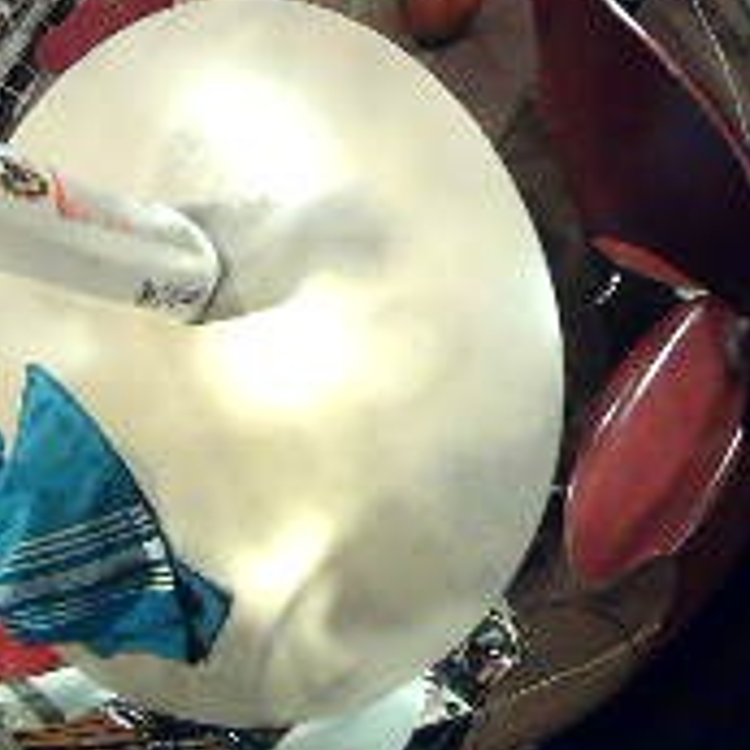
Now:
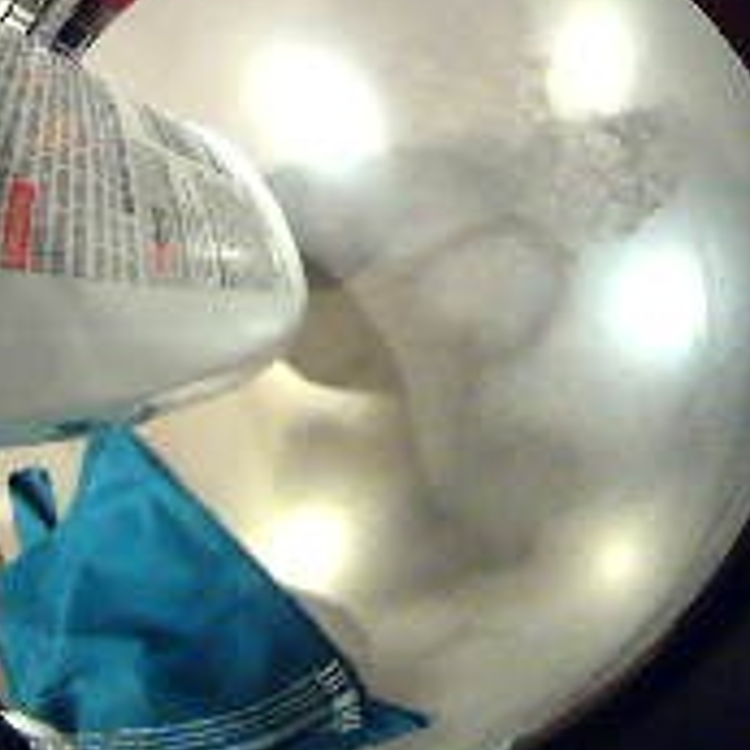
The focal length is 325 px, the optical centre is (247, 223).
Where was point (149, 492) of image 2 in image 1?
[56, 407]
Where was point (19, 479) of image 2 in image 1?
out of view
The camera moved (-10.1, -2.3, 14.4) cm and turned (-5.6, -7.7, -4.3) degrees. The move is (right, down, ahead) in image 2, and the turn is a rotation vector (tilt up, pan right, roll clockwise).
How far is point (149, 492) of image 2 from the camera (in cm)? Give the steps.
In image 1: (56, 407)
Lens distortion: too large to triangulate
Depth ≈ 14.9 cm
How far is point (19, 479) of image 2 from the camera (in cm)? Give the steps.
In image 1: out of view, so can't triangulate
Depth ≈ 21.9 cm
